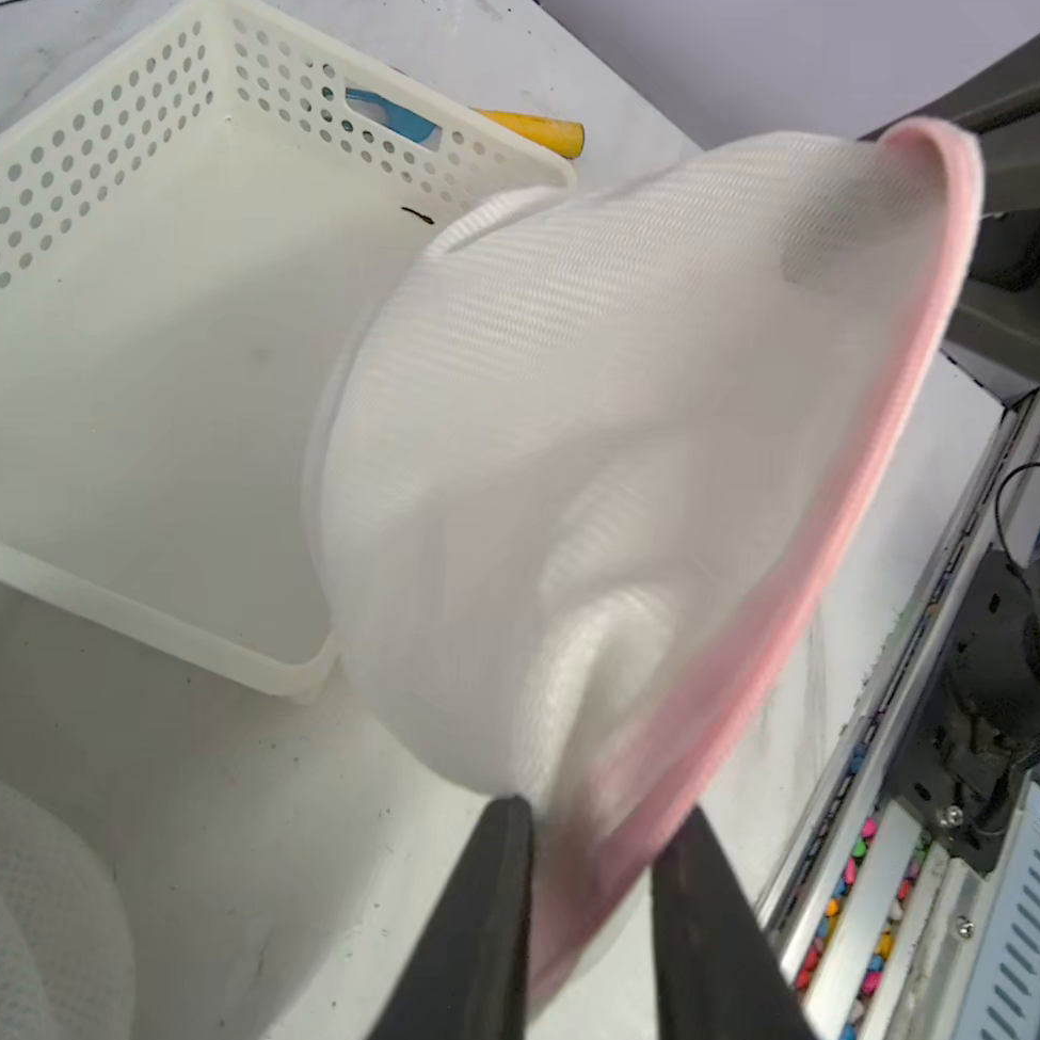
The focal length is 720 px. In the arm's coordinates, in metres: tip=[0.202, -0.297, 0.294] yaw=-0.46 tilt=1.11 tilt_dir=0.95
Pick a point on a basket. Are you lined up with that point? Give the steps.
Basket: pixel (37, 377)
Going straight down, the gripper lands at: (601, 838)
Gap right in the picture ~ -0.222 m
Gap up in the picture ~ 0.226 m
Picture right, in the arm's axes = (cos(yaw), sin(yaw)) = (cos(-0.46), sin(-0.46)) = (0.896, -0.444)
Picture up, in the arm's axes = (-sin(yaw), cos(yaw)) = (0.444, 0.896)
Move = gap right * picture right + gap up * picture up = -0.222 * (0.896, -0.444) + 0.226 * (0.444, 0.896) = (-0.099, 0.301) m
Target = tip + move = (0.202, -0.297) + (-0.099, 0.301) = (0.103, 0.004) m
Length of the move = sqrt((-0.099)**2 + 0.301**2) = 0.317 m
Lined up (within 0.02 m)? 0.317 >= 0.02, so no
